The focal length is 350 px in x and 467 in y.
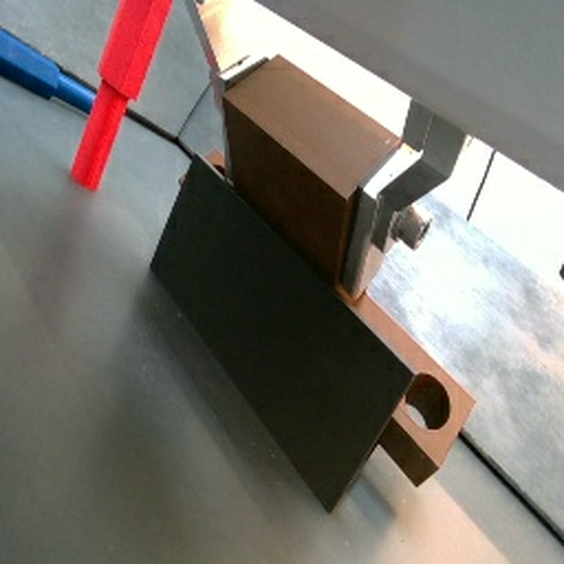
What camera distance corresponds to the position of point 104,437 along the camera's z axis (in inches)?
3.45

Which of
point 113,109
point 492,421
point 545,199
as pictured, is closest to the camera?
point 113,109

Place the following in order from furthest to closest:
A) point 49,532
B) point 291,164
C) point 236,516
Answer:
point 291,164, point 236,516, point 49,532

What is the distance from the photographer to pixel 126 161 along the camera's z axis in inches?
11.06

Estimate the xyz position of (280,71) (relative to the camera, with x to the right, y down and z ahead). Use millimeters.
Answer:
(2, -62, 134)

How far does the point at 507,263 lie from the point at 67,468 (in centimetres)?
45.5

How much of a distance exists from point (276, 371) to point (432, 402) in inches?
3.10

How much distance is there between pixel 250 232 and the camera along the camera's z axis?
144 mm

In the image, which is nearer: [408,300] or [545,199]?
[408,300]

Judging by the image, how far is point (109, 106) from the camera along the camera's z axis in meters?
0.183

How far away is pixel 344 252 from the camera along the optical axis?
0.122m

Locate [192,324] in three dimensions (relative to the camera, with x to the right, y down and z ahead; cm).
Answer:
(-3.8, 1.4, 15.7)

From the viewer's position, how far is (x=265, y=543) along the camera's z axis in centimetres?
9.5

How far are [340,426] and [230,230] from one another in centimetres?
7.5

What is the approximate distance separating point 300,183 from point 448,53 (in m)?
0.061

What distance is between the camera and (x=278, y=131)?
11.9cm

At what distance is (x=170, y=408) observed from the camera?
0.359 ft

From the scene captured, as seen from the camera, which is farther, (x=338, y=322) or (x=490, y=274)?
(x=490, y=274)

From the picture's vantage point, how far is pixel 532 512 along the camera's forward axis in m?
0.278

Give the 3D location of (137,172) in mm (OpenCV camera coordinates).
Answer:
(-112, -68, 279)

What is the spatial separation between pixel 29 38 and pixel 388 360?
39.0 cm

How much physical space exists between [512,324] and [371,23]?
0.376m
